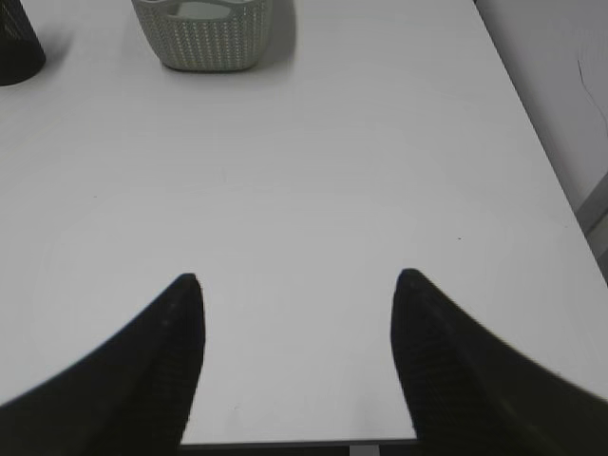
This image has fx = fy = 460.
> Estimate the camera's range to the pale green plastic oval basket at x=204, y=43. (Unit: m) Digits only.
0.50
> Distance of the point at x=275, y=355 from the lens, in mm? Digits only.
336
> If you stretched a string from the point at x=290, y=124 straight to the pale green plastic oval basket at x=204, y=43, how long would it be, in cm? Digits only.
13
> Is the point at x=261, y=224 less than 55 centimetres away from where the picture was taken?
Yes.
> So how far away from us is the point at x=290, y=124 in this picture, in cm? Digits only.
49
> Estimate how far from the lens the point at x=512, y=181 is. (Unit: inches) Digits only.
17
